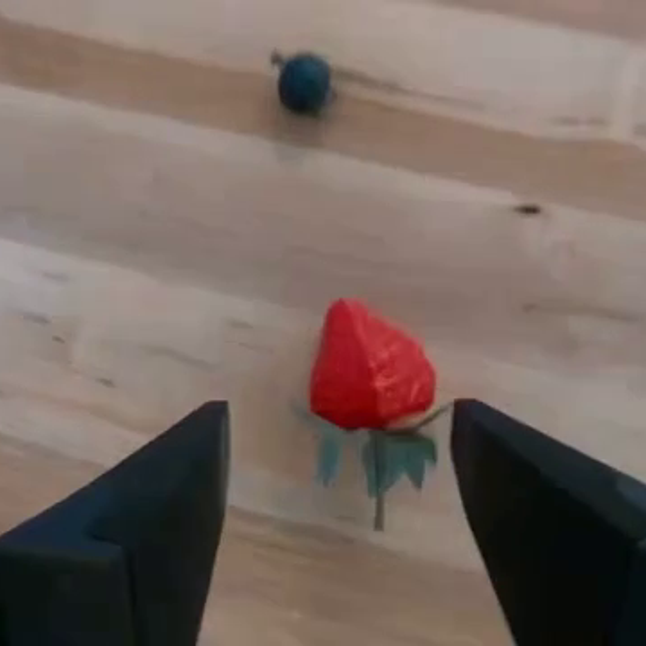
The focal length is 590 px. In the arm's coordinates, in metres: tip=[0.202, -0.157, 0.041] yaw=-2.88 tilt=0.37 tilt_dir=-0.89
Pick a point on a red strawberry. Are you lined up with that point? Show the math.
Red strawberry: at (372, 366)
Spot straight below the gripper: (356, 402)
Offset right in the image ≈ 0.003 m
Offset up in the image ≈ 0.008 m
Image right, in the arm's axes = (cos(yaw), sin(yaw)) = (cos(-2.88), sin(-2.88)) = (-0.966, -0.259)
Image up, in the arm's axes = (-sin(yaw), cos(yaw)) = (0.259, -0.966)
Move = offset right * image right + offset up * image up = 0.003 * (-0.966, -0.259) + 0.008 * (0.259, -0.966) = (-0.001, -0.009) m
Target = tip + move = (0.202, -0.157) + (-0.001, -0.009) = (0.201, -0.166) m
Length of the move = sqrt((-0.001)^2 + (-0.009)^2) = 0.009 m
Lined up (within 0.02 m)? 0.009 < 0.02, so yes
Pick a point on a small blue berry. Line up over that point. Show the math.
Small blue berry: at (304, 81)
Spot straight below the gripper: (356, 402)
Offset right in the image ≈ -0.014 m
Offset up in the image ≈ 0.082 m
Image right, in the arm's axes = (cos(yaw), sin(yaw)) = (cos(-2.88), sin(-2.88)) = (-0.966, -0.259)
Image up, in the arm's axes = (-sin(yaw), cos(yaw)) = (0.259, -0.966)
Move = offset right * image right + offset up * image up = -0.014 * (-0.966, -0.259) + 0.082 * (0.259, -0.966) = (0.035, -0.076) m
Target = tip + move = (0.202, -0.157) + (0.035, -0.076) = (0.237, -0.233) m
Length of the move = sqrt(0.035^2 + (-0.076)^2) = 0.084 m
Lined up already (within 0.02 m)? 0.084 >= 0.02, so no
